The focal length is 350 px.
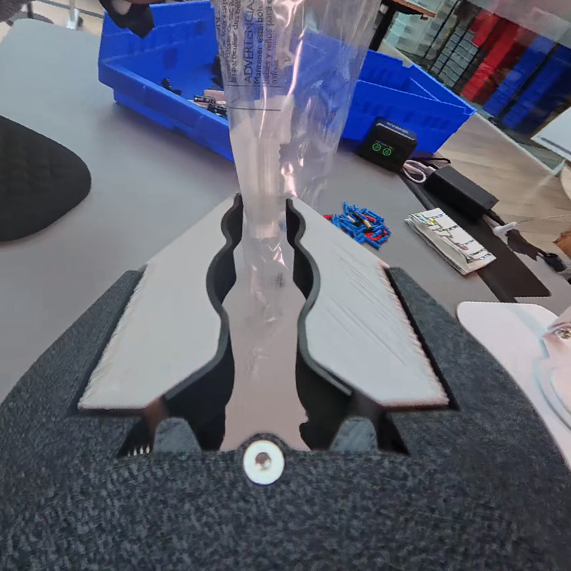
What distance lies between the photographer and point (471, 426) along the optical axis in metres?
0.066

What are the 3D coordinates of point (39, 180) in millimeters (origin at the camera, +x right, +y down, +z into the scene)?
(-205, -89, 274)

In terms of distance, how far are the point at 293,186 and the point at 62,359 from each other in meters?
0.097

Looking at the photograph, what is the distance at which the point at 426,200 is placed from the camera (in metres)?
0.550

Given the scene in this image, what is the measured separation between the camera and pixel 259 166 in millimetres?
121

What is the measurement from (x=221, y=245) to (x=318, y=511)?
2.73 inches

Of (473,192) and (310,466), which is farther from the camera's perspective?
(473,192)

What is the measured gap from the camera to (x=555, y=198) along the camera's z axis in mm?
3033

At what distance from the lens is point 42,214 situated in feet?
0.870

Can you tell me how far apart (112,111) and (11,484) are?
0.459 m

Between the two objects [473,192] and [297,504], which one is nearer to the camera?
[297,504]

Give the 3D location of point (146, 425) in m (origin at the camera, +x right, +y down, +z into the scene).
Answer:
(-0.025, 0.024, 0.065)

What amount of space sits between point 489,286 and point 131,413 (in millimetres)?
481

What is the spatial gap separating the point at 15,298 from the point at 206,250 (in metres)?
0.208

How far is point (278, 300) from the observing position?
181 mm

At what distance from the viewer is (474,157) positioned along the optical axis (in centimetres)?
300.0

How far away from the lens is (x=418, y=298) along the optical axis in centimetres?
8.9

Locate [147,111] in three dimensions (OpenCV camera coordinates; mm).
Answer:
(-172, -217, 402)

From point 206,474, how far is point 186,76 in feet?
2.027

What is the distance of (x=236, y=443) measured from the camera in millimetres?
236
